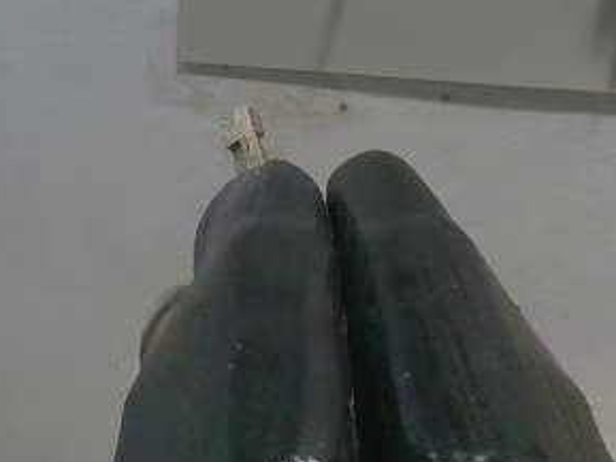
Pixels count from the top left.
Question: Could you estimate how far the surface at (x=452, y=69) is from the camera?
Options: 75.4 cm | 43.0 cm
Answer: 43.0 cm

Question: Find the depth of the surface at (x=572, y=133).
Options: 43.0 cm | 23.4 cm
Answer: 43.0 cm

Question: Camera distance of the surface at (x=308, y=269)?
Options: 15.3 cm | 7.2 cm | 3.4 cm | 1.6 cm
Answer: 7.2 cm

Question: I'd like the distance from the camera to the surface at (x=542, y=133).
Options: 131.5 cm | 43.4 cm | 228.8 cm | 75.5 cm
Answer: 43.4 cm

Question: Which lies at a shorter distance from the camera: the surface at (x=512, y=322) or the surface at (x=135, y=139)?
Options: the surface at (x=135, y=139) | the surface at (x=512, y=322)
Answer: the surface at (x=512, y=322)

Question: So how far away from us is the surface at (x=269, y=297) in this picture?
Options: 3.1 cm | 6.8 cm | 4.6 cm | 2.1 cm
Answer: 6.8 cm

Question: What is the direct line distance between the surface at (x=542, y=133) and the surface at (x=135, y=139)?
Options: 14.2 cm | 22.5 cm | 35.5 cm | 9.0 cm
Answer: 22.5 cm

